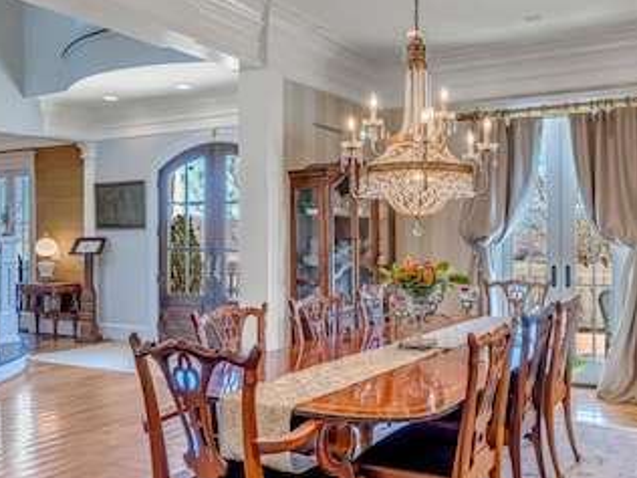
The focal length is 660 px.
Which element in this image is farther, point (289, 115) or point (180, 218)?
point (180, 218)

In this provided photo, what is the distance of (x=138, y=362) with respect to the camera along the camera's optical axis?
2163mm

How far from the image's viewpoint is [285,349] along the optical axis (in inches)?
129

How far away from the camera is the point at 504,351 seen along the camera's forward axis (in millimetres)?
2395

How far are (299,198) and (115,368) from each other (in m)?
2.86

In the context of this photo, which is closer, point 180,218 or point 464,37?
point 464,37

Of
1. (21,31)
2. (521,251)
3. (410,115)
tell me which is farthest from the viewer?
(21,31)

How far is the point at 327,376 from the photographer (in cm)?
262

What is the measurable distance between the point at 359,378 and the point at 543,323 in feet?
2.90

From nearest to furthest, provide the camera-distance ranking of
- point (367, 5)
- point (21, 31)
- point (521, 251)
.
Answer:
point (367, 5) < point (521, 251) < point (21, 31)

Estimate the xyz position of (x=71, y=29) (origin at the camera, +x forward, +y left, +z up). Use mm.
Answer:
(7545, 2586, 2255)

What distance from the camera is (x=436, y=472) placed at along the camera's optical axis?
2358 millimetres

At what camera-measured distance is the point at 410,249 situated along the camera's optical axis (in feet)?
19.8

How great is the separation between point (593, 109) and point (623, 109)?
10.4 inches

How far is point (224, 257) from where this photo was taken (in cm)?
792

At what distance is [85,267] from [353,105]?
4.50 metres

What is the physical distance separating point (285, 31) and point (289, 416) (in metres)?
3.46

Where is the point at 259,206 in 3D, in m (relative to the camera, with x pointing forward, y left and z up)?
(5.05, 0.42, 0.24)

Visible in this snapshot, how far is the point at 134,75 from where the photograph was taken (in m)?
6.81

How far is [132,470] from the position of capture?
3836 millimetres

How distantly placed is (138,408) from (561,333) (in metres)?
3.33

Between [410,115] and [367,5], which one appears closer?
[410,115]

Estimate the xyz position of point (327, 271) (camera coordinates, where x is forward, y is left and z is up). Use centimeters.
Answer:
(514, -9, -25)
